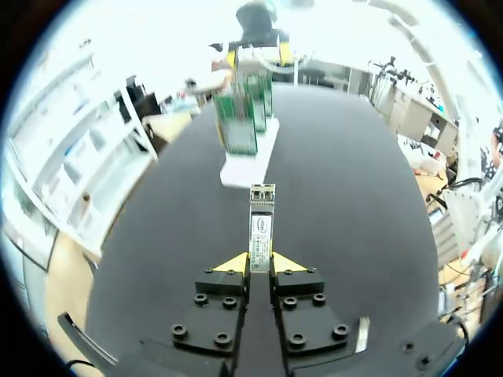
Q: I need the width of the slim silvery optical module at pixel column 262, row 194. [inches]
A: 0.5in.
